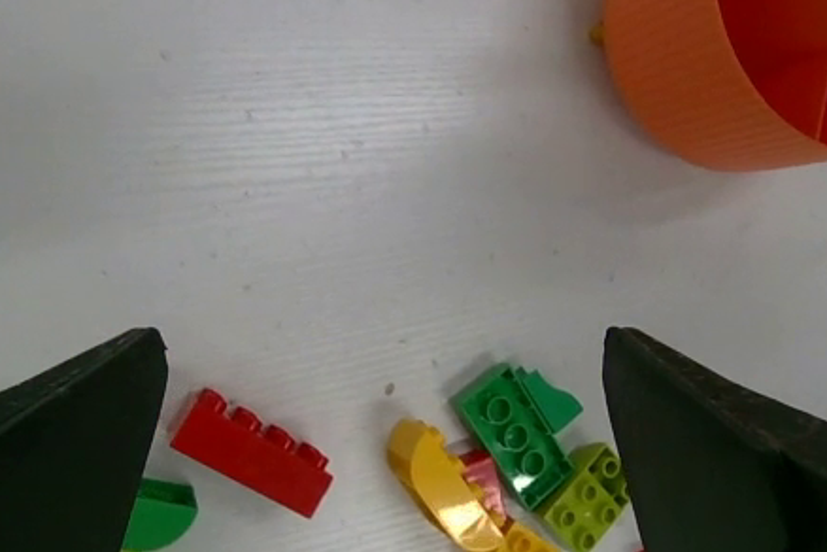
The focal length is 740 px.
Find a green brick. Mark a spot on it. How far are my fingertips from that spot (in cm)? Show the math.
Where the fingertips would meet: at (378, 344), depth ~ 14.9 cm
Green brick: at (497, 405), depth ~ 34.7 cm
Ahead = object depth - fingertip depth = 34.7 - 14.9 = 19.8 cm
Right of the fingertips ~ 4.8 cm
Down from the fingertips ~ 5.0 cm
Distance = sqrt(ahead**2 + right**2 + down**2) = sqrt(19.8**2 + 4.8**2 + 5.0**2) = 21.0 cm
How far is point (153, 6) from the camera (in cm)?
30.6
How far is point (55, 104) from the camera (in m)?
0.29
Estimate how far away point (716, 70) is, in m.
0.30
